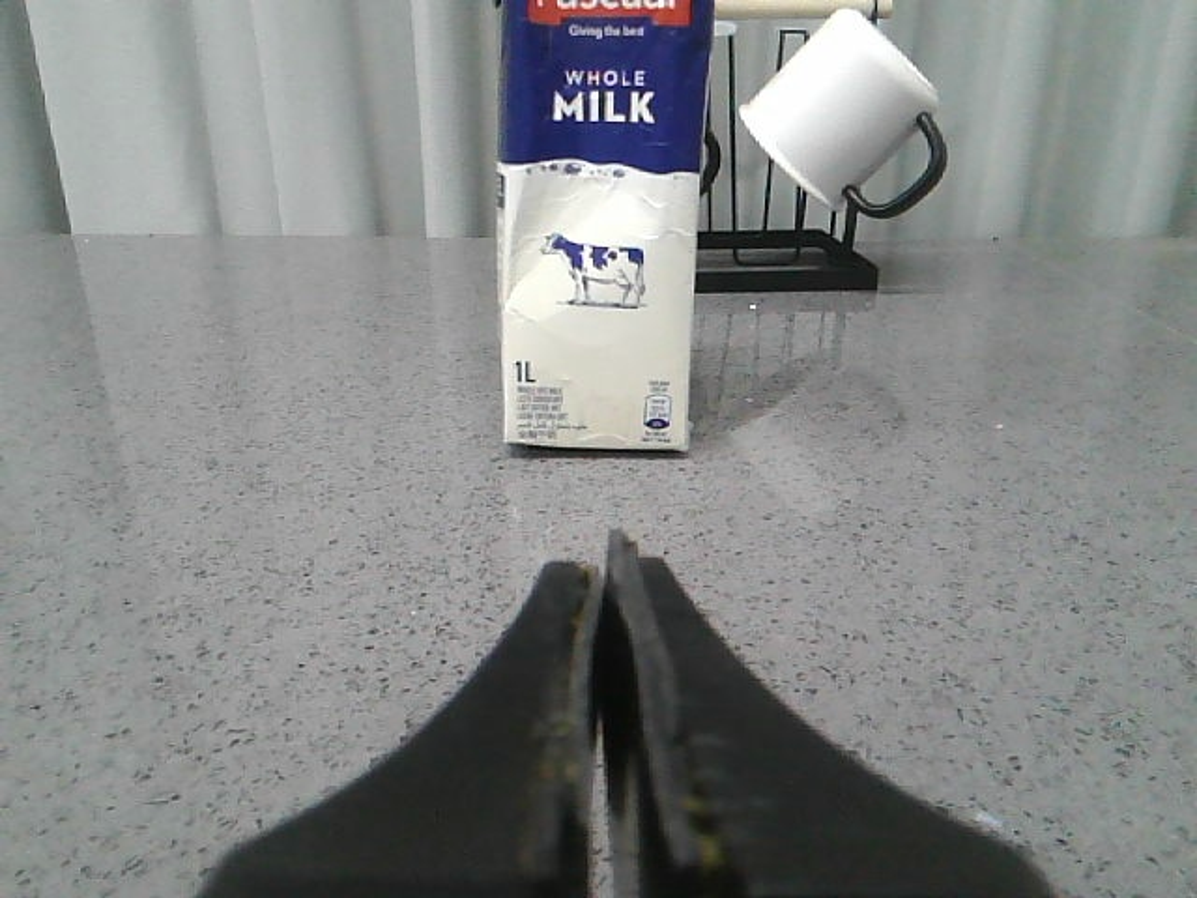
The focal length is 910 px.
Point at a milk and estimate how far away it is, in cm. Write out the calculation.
Location: (605, 75)
Endpoints: (498, 218), (696, 226)
Span in the image = sqrt((696 - 498)^2 + (226 - 218)^2) = 198 px
Real span: about 7.2 cm
Depth = focal length * real span / span in the image = 910 * 7.2 / 198 = 33.1 cm
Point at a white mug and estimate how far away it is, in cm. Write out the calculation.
Location: (850, 98)
Endpoints: (790, 60), (926, 193)
Span in the image = sqrt((926 - 790)^2 + (193 - 60)^2) = 190 px
Real span: about 11.2 cm
Depth = focal length * real span / span in the image = 910 * 11.2 / 190 = 53.6 cm
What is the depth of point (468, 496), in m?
0.34
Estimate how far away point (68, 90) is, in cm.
69.4
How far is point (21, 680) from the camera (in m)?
0.24
